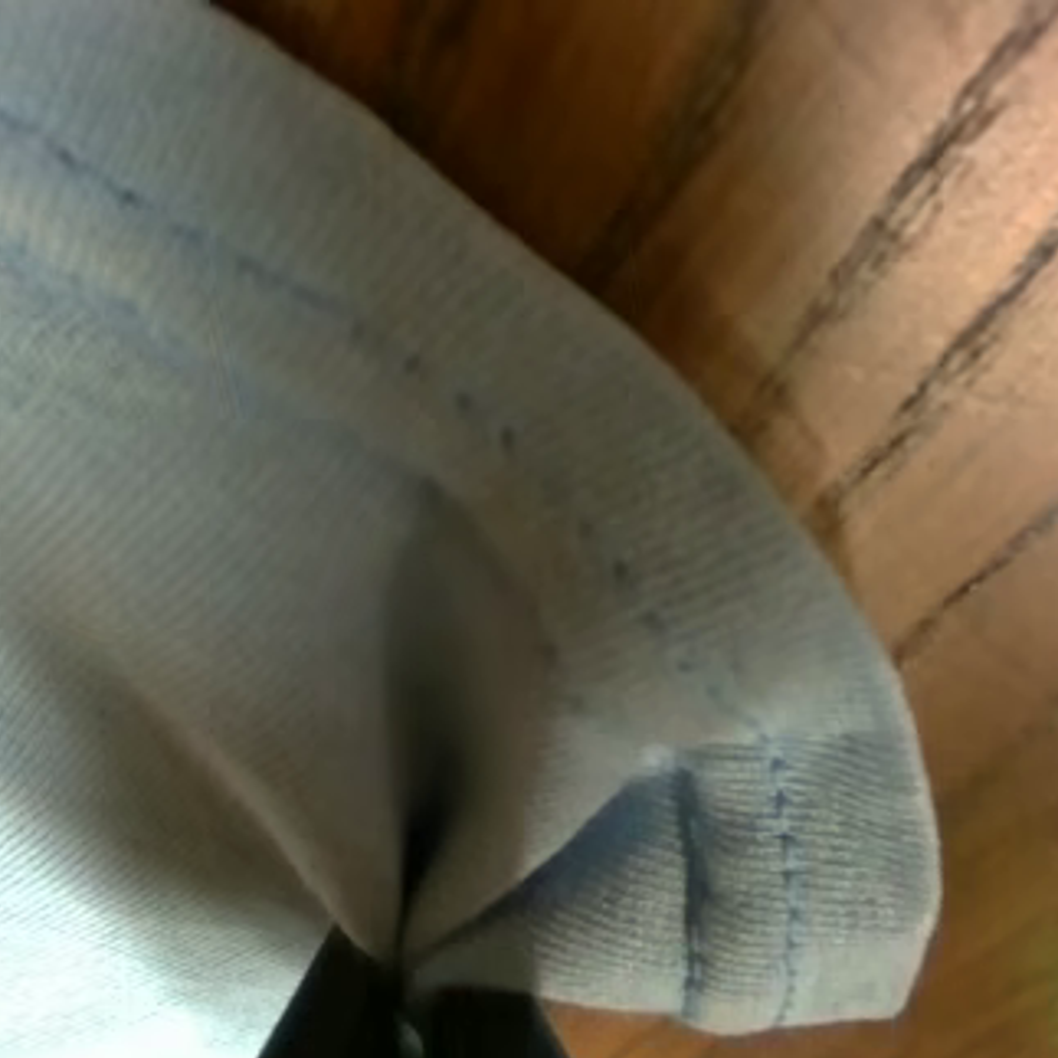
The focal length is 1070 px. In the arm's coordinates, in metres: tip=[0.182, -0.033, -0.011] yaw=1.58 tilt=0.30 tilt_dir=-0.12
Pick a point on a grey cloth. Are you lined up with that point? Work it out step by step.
Grey cloth: at (37, 492)
Where the gripper would land: (409, 941)
Offset right in the image ≈ -0.023 m
Offset up in the image ≈ 0.050 m
Image right, in the arm's axes = (cos(yaw), sin(yaw)) = (cos(1.58), sin(1.58)) = (-0.009, 1.000)
Image up, in the arm's axes = (-sin(yaw), cos(yaw)) = (-1.000, -0.009)
Move = offset right × image right + offset up × image up = -0.023 × (-0.009, 1.000) + 0.050 × (-1.000, -0.009) = (-0.050, -0.023) m
Target = tip + move = (0.182, -0.033) + (-0.050, -0.023) = (0.132, -0.056) m
Length of the move = √((-0.050)² + (-0.023)²) = 0.055 m
Lined up (within 0.02 m)? 0.055 ≥ 0.02, so no
